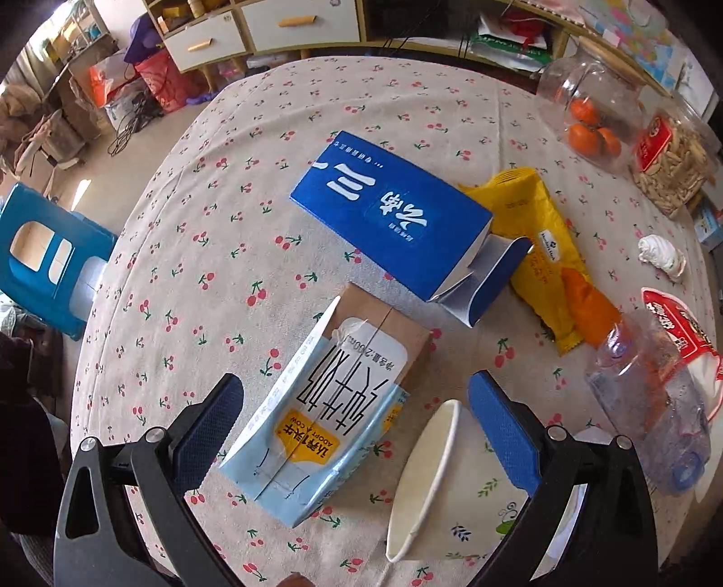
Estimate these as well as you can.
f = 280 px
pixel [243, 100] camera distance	26.0 centimetres
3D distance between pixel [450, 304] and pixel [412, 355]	3.4 centimetres
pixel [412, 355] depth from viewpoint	12.2 centimetres
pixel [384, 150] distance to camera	14.7 centimetres
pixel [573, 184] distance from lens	16.3 centimetres
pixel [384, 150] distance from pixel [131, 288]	27.5 centimetres
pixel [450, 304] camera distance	13.5 centimetres
